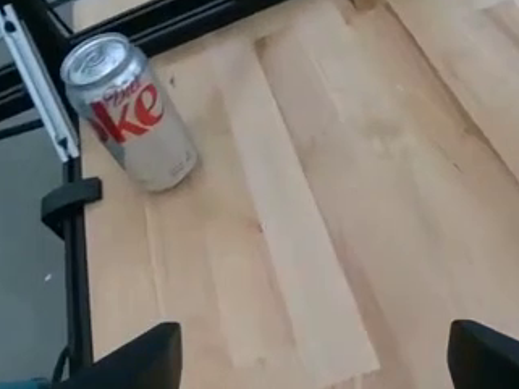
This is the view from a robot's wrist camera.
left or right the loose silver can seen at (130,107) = Left.
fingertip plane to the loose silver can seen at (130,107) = 30 cm.
